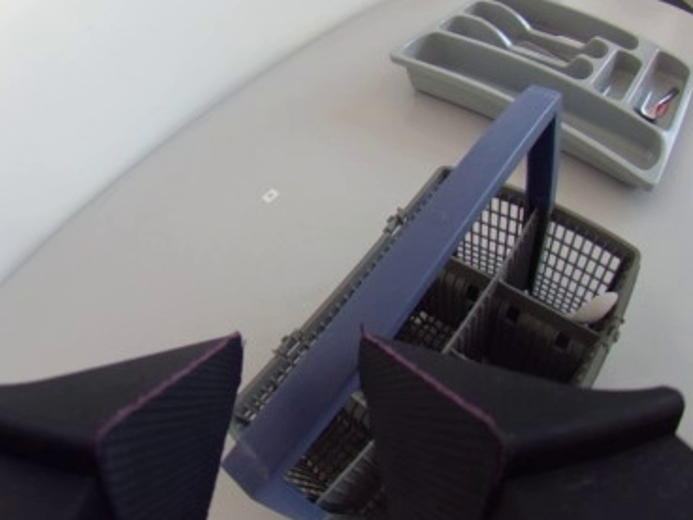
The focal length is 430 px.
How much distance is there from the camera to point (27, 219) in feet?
1.756

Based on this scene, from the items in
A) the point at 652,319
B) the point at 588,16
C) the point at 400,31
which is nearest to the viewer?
the point at 652,319

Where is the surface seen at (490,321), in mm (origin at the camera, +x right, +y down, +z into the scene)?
(88, 37, 247)

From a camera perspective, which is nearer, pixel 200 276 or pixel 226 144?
pixel 200 276

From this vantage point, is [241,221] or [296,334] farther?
[241,221]

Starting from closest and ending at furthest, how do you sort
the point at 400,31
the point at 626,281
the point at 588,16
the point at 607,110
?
1. the point at 626,281
2. the point at 607,110
3. the point at 588,16
4. the point at 400,31

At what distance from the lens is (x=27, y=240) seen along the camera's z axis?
0.550m

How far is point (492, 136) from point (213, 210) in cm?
40.9

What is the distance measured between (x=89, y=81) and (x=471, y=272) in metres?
0.577

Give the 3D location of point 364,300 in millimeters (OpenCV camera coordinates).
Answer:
(5, 12, 129)

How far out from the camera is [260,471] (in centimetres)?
11.3

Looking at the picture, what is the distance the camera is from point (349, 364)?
121mm

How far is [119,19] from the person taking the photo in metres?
0.478

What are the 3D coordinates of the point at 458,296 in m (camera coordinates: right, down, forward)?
(0.072, 0.024, 0.268)

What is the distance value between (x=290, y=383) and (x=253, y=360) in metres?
0.262

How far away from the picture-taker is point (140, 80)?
0.554 meters

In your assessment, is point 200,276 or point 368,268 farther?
point 200,276

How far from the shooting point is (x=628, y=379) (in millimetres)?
276

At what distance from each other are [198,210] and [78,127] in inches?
10.01

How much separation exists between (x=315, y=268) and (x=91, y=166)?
428mm

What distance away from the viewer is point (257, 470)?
0.371 ft

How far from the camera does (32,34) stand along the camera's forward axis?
403mm

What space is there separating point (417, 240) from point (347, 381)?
49mm
